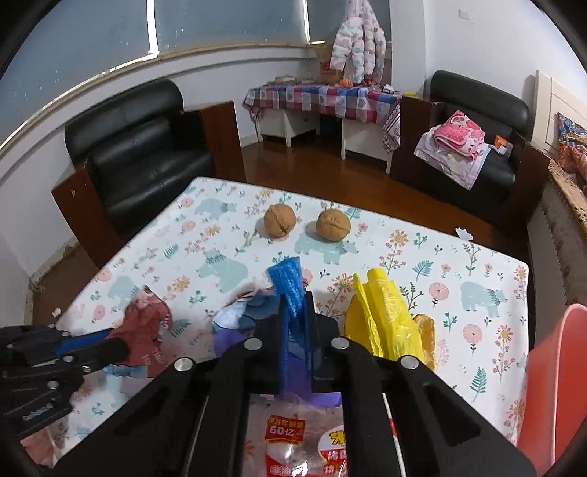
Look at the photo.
### depth of the spot at pixel x=148, y=198
A: 783 millimetres
B: 2108 millimetres
C: 1285 millimetres
A

### How far back from the lens is the spot at pixel x=296, y=184?
A: 783 millimetres
B: 1355 millimetres
B

### does the spot at pixel x=343, y=85 sit closer to the lens than the spot at pixel x=256, y=211 does
A: No
B: Yes
A

